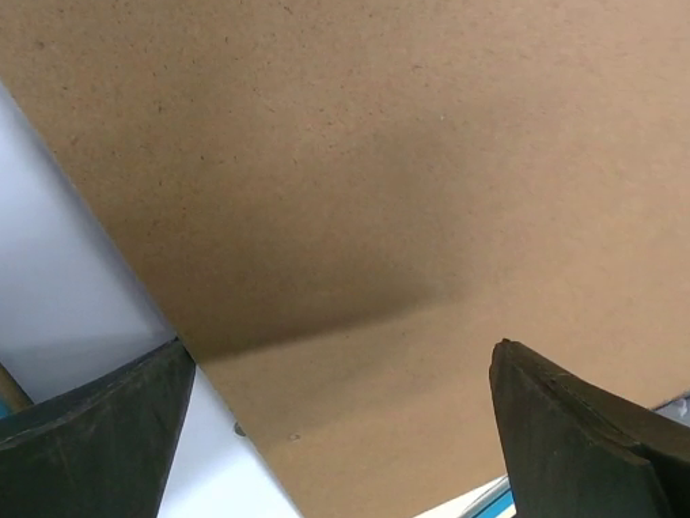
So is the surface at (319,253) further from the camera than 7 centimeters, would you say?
yes
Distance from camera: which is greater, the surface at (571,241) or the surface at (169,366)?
My answer is the surface at (571,241).
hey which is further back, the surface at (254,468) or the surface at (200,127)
The more distant is the surface at (254,468).
